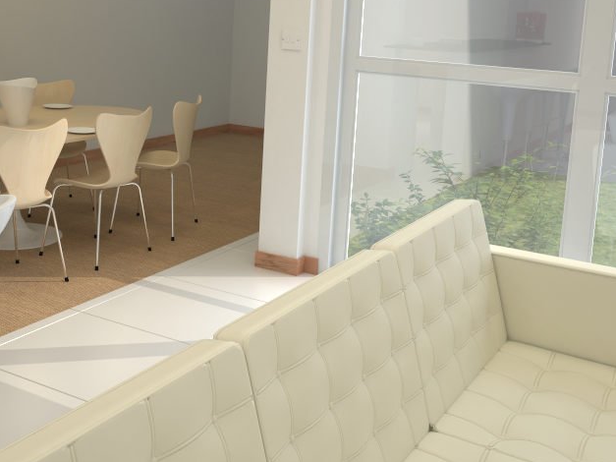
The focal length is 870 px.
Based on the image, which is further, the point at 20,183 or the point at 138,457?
the point at 20,183

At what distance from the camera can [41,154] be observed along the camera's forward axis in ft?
14.4

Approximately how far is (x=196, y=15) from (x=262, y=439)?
7.87 meters

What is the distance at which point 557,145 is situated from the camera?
4.41 m

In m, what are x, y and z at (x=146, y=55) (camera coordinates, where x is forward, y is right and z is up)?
(8.43, -1.60, 1.73)

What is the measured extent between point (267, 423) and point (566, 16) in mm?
3172

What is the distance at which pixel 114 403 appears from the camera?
1.42 meters

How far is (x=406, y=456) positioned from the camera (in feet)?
7.52

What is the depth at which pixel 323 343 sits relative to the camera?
2.01 m

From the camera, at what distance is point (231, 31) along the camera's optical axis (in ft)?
31.9

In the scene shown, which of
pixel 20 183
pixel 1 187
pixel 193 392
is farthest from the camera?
pixel 1 187

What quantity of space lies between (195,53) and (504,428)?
23.9 feet

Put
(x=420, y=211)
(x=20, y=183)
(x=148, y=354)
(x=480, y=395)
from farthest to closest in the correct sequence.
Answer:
(x=420, y=211) > (x=20, y=183) > (x=148, y=354) > (x=480, y=395)

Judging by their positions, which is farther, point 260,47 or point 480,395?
point 260,47

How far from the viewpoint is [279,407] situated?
1798mm

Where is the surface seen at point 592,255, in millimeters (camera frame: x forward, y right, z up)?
(4457, 1395, -109)

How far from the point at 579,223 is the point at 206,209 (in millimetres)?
2894

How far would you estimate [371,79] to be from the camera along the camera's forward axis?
4782 mm

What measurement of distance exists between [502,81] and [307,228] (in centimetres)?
140

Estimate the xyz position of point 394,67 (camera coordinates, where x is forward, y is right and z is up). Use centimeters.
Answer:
(470, 47, 88)

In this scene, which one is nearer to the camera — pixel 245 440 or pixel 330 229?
pixel 245 440

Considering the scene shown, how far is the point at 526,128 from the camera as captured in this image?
14.6 feet

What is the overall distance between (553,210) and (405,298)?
91.4 inches
